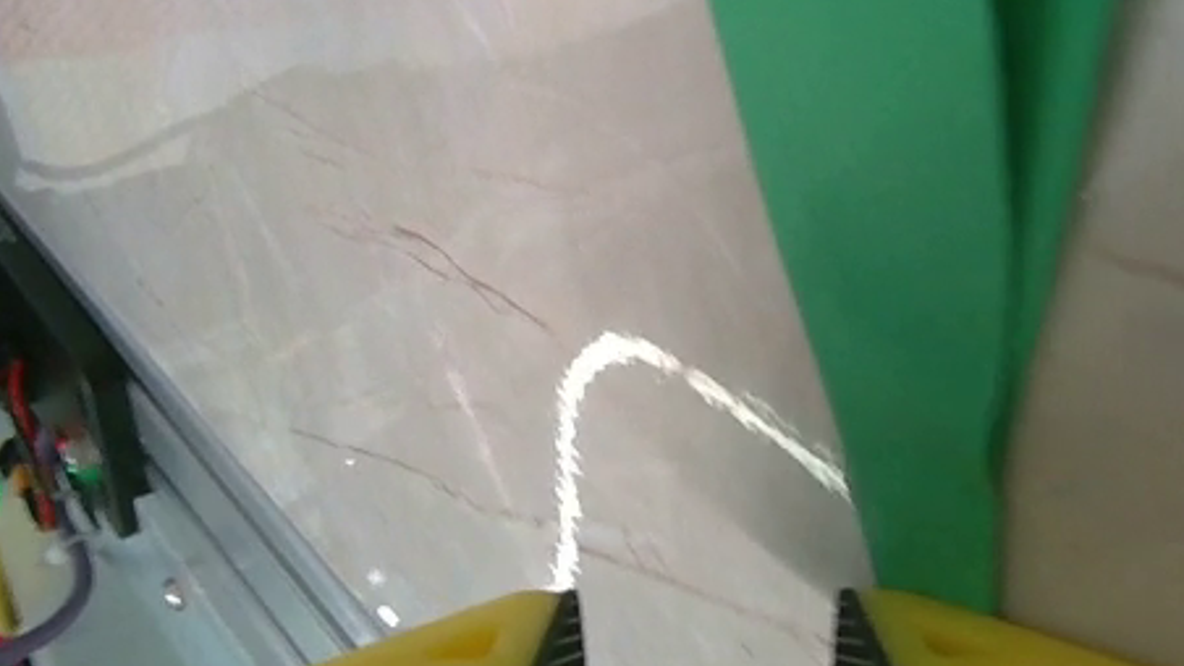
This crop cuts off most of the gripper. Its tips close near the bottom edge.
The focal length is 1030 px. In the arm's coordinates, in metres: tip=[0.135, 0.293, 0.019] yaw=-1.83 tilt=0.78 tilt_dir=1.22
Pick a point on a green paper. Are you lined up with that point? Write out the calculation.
Green paper: at (918, 124)
Going straight down, the gripper lands at: (794, 577)
Error right in the picture ≈ 0.012 m
Error up in the picture ≈ 0.049 m
Picture right, in the arm's axes = (cos(yaw), sin(yaw)) = (cos(-1.83), sin(-1.83)) = (-0.256, -0.967)
Picture up, in the arm's axes = (-sin(yaw), cos(yaw)) = (0.967, -0.256)
Move = error right × picture right + error up × picture up = 0.012 × (-0.256, -0.967) + 0.049 × (0.967, -0.256) = (0.044, -0.024) m
Target = tip + move = (0.135, 0.293) + (0.044, -0.024) = (0.179, 0.269) m
Distance to move = √(0.044² + (-0.024)²) = 0.050 m
Lined up (within 0.02 m)? 0.050 ≥ 0.02, so no
